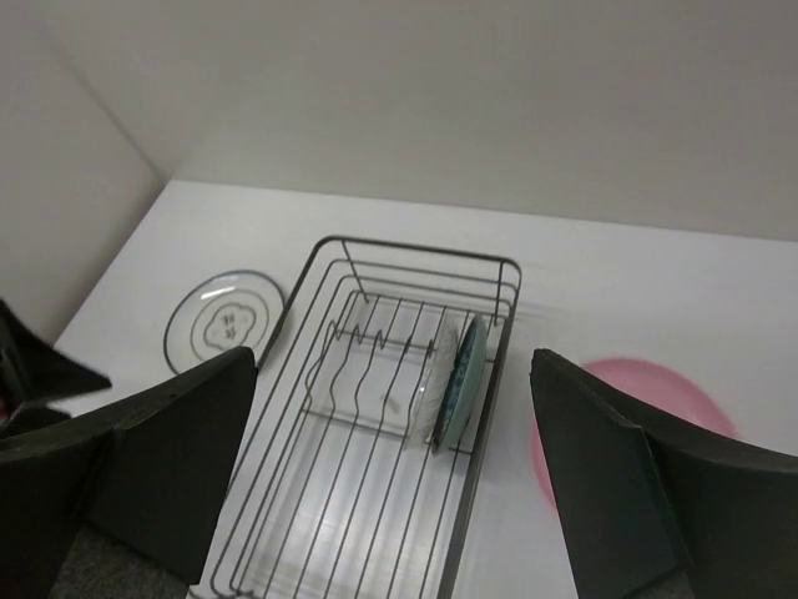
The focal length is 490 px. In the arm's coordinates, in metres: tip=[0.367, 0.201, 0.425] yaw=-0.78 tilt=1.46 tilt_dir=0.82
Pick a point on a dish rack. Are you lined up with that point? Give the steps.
Dish rack: at (339, 511)
Where the gripper would land, going straight down: (494, 539)
Gap right in the image: about -0.162 m
Gap up in the image: about 0.029 m
Image right, in the arm's axes = (cos(yaw), sin(yaw)) = (cos(-0.78), sin(-0.78)) = (0.711, -0.703)
Image up, in the arm's axes = (-sin(yaw), cos(yaw)) = (0.703, 0.711)
Move = gap right * image right + gap up * image up = -0.162 * (0.711, -0.703) + 0.029 * (0.703, 0.711) = (-0.095, 0.135) m
New position = tip + move = (0.367, 0.201) + (-0.095, 0.135) = (0.272, 0.336) m
Length of the move = sqrt((-0.095)^2 + 0.135^2) = 0.165 m
Lined up (within 0.02 m)? 0.165 >= 0.02, so no
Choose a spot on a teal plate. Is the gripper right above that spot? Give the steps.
Teal plate: at (466, 374)
Where the gripper would land, going straight down: (494, 539)
Gap right in the image: about -0.005 m
Gap up in the image: about 0.119 m
Image right, in the arm's axes = (cos(yaw), sin(yaw)) = (cos(-0.78), sin(-0.78)) = (0.711, -0.703)
Image up, in the arm's axes = (-sin(yaw), cos(yaw)) = (0.703, 0.711)
Move = gap right * image right + gap up * image up = -0.005 * (0.711, -0.703) + 0.119 * (0.703, 0.711) = (0.080, 0.088) m
New position = tip + move = (0.367, 0.201) + (0.080, 0.088) = (0.447, 0.289) m
Length of the move = sqrt(0.080^2 + 0.088^2) = 0.119 m
Lined up (within 0.02 m)? 0.119 >= 0.02, so no
